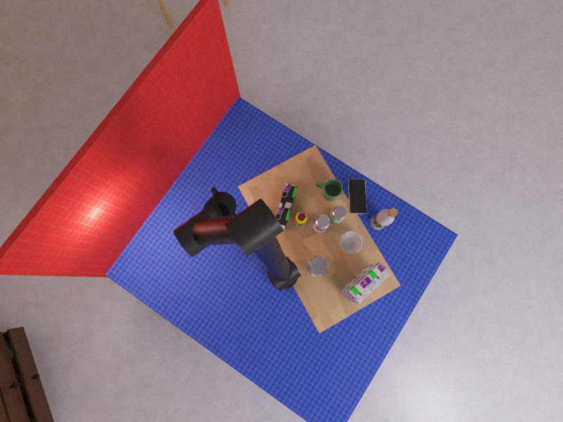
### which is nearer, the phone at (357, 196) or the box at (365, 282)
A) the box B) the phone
A)

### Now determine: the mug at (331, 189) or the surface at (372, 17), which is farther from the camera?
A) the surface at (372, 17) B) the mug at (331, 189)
A)

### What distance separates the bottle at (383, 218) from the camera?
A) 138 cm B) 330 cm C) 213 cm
A)

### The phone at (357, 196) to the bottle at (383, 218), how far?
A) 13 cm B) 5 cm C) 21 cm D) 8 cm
C)

